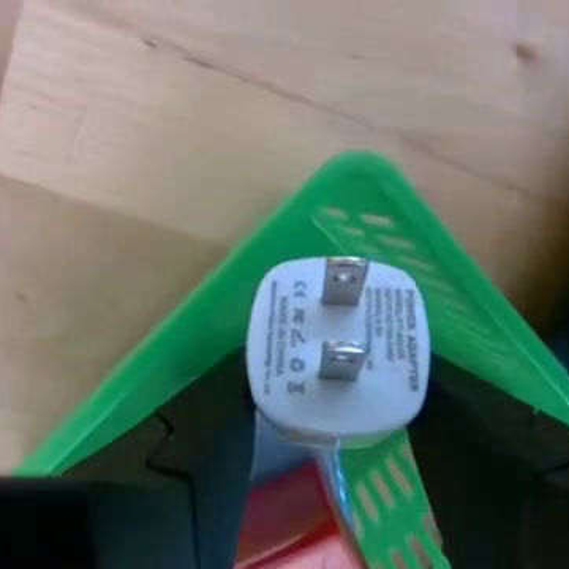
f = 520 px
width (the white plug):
3.0 cm.
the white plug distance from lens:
8.1 cm.
